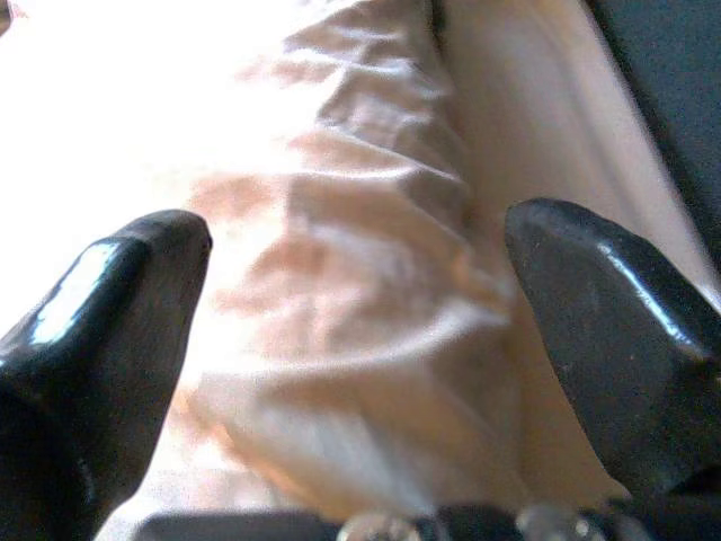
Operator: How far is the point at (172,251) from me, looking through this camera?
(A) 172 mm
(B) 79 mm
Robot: B
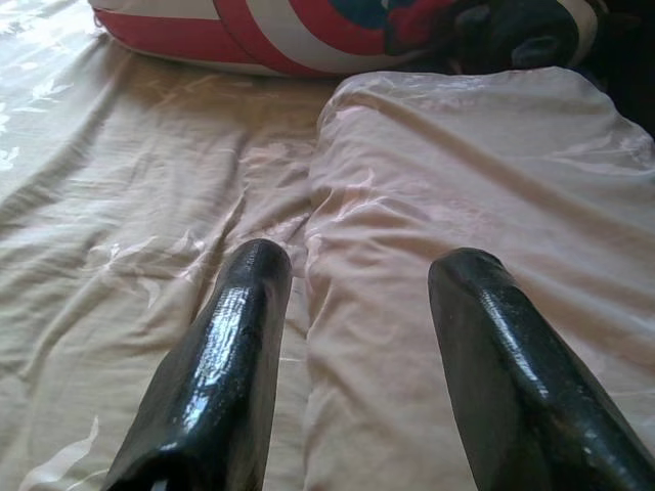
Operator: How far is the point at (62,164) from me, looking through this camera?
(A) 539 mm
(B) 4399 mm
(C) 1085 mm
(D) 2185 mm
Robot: A
